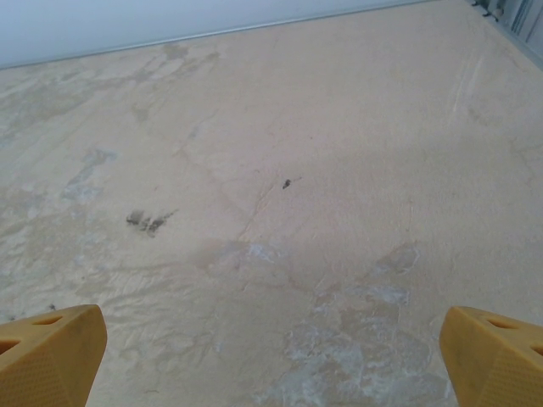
What's the z-distance of the point at x=321, y=344 from the camera? Roughly is fine. Answer: About 6 inches
What's the z-distance of the point at x=251, y=315 from the camera? Roughly is fine. Answer: About 7 inches
What's the z-distance of the point at x=277, y=357 from the camera? Roughly is fine. Answer: About 6 inches
What's the z-distance of the point at x=323, y=168 from the camera? Roughly is fine. Answer: About 9 inches
What's the z-distance of the point at x=82, y=114 from the camera? Roughly is fine. Answer: About 13 inches
What's the z-distance of the point at x=383, y=153 from the camera? Roughly is fine. Answer: About 9 inches
Quick one: depth of the point at x=55, y=322? Roughly is fine. Answer: About 3 inches
